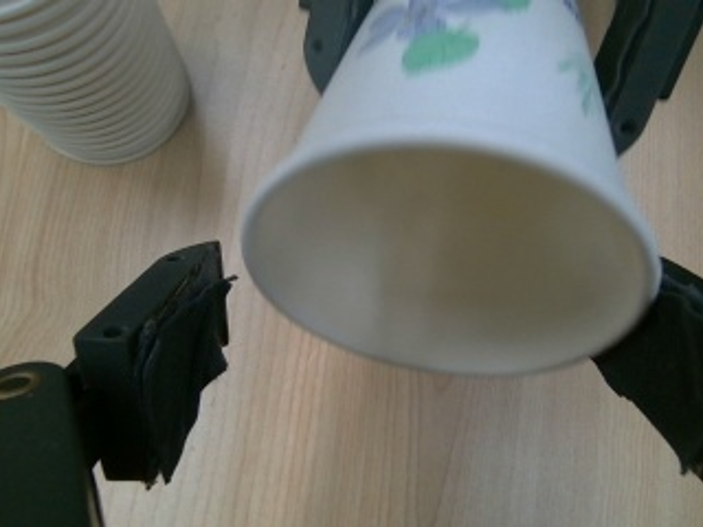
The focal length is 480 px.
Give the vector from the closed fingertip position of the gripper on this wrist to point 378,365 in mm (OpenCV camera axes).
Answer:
(1, 42, 96)

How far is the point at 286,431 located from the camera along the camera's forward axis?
0.656ft

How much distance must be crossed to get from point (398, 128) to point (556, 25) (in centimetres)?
4.4

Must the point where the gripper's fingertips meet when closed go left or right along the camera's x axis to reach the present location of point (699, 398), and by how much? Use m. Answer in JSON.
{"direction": "right", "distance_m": 0.039}

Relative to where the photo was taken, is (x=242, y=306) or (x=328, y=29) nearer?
(x=328, y=29)

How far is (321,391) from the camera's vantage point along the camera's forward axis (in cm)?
20.4

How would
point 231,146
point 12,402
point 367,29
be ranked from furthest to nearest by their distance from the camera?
1. point 231,146
2. point 367,29
3. point 12,402

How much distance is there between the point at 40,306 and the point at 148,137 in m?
0.086

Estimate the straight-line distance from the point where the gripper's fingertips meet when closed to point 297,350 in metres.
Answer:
0.108

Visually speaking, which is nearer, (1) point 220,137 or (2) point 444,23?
(2) point 444,23

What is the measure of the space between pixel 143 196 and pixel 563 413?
0.211 meters

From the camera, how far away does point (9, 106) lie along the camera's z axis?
175 millimetres

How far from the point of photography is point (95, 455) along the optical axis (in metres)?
0.070

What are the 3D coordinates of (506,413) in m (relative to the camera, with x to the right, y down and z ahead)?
(0.068, 0.066, 0.208)

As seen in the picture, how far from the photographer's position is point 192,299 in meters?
0.081

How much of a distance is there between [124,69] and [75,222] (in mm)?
77

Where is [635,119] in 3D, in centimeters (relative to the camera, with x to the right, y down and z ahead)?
(6.1, -3.1, 10.1)

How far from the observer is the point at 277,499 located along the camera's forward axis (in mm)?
195

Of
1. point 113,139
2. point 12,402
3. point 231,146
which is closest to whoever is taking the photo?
point 12,402

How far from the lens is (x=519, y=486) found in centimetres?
20.2

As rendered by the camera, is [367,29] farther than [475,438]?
No

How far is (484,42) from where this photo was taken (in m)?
0.074

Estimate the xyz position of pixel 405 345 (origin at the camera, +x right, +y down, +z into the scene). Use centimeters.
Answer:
(1.2, 1.8, 10.7)

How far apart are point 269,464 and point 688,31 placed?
194mm

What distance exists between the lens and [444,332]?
4.15 inches

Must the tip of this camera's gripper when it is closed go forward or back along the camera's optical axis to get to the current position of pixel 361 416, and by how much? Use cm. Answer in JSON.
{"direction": "forward", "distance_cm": 9.2}

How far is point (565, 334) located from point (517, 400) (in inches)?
5.32
